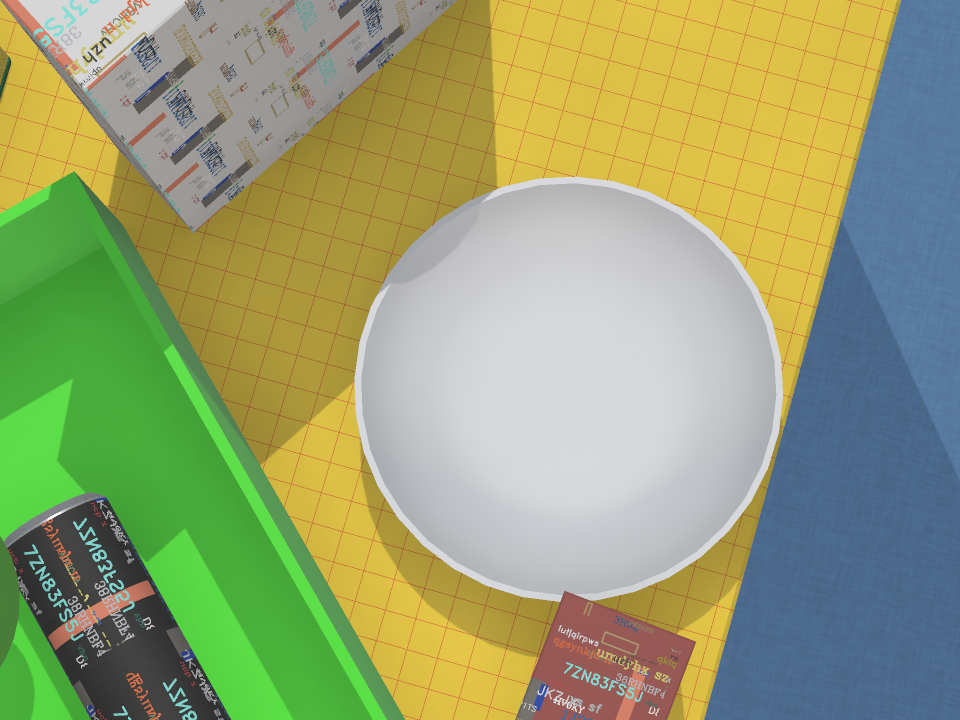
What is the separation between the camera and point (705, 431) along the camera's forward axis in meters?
1.15

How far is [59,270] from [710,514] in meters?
0.32

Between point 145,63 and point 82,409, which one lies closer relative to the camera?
point 145,63

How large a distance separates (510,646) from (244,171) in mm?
247

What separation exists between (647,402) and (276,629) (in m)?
0.20

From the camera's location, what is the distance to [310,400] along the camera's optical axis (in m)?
1.17

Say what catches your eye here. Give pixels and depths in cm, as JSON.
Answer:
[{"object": "bowl", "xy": [568, 389], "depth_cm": 116.5}]

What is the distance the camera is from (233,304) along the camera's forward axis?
1.18 meters

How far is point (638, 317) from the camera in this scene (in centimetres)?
116.8

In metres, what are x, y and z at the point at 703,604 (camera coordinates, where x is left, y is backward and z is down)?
(-0.101, -1.154, 0.111)

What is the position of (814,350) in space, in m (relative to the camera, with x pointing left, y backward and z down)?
(-0.273, -2.087, -0.008)

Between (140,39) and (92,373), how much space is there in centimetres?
29.3

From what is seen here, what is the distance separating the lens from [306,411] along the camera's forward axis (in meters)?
1.17

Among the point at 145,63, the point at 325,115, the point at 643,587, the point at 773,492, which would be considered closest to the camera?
the point at 145,63

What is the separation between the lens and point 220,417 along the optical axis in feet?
3.57

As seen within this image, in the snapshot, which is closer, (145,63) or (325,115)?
(145,63)

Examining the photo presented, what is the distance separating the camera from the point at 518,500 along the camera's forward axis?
3.798 feet

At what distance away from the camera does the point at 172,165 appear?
1068 mm
